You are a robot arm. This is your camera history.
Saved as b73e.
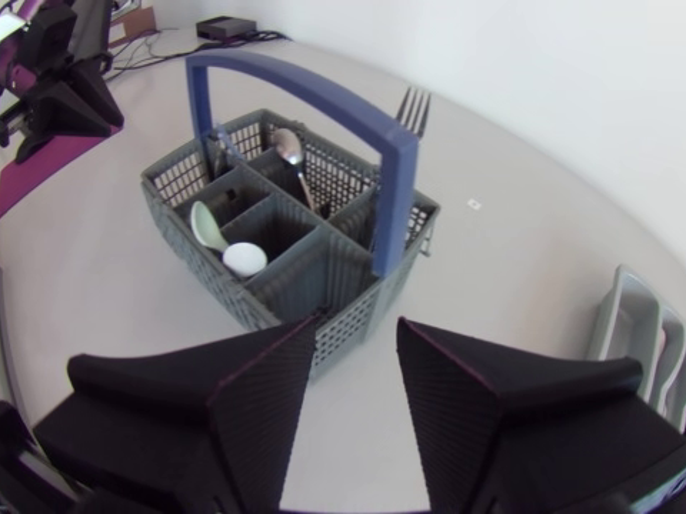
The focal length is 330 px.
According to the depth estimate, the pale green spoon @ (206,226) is twenty-one centimetres from the camera.
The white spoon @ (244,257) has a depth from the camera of nineteen centimetres.
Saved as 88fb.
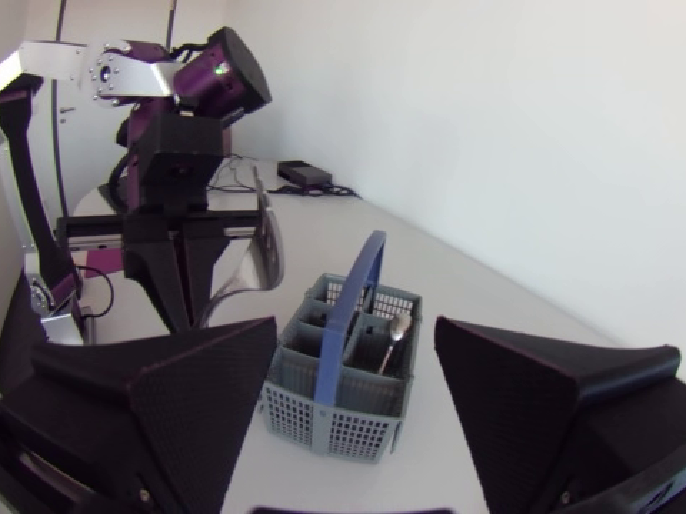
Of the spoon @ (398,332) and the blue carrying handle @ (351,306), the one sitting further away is the spoon.
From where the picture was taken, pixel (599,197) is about fifty-three centimetres away.
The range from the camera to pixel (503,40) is sixty centimetres.
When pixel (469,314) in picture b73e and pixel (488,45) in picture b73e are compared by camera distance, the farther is pixel (488,45) in picture b73e.
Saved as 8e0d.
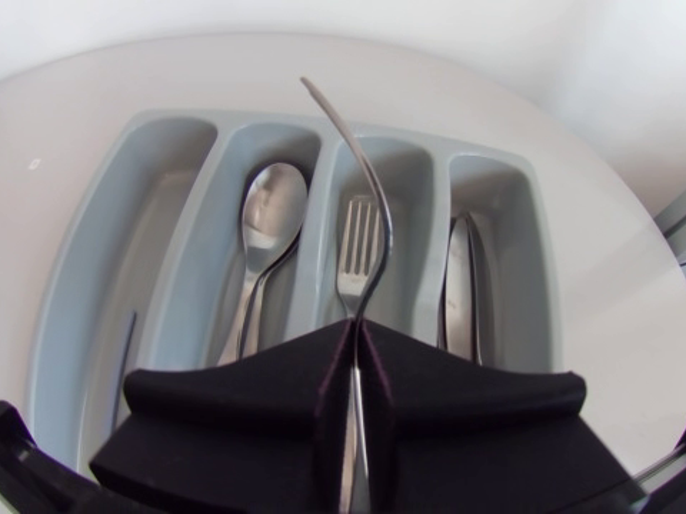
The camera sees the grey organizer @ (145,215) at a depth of twenty-one centimetres.
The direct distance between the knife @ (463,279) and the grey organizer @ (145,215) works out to twenty-three centimetres.
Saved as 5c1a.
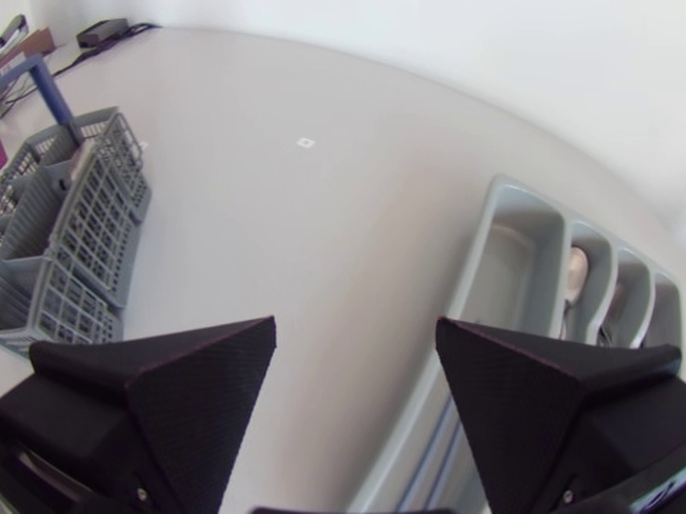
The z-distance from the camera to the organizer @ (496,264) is twenty-nine centimetres.
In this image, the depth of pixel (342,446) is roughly twenty-one centimetres.
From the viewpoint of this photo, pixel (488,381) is seven centimetres away.
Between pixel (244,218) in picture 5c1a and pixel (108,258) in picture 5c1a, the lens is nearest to pixel (108,258) in picture 5c1a.
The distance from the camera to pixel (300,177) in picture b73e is thirty-one centimetres.
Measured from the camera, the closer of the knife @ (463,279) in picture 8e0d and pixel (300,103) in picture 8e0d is the knife @ (463,279) in picture 8e0d.
